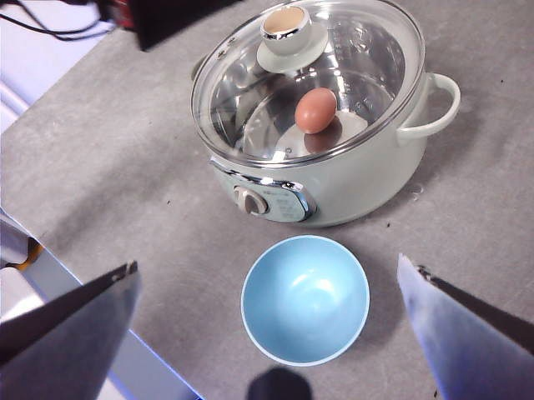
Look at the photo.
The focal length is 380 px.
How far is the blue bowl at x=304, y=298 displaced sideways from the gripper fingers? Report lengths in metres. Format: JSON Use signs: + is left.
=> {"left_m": -0.033}
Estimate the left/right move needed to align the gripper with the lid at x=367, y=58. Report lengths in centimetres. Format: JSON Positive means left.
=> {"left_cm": -10.6}
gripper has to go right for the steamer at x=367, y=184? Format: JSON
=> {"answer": true}
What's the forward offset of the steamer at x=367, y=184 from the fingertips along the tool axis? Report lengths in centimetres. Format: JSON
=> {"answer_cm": 22.4}
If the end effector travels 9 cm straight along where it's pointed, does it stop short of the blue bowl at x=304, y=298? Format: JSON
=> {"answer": true}
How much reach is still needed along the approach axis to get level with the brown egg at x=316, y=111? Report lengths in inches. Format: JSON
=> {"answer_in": 12.2}
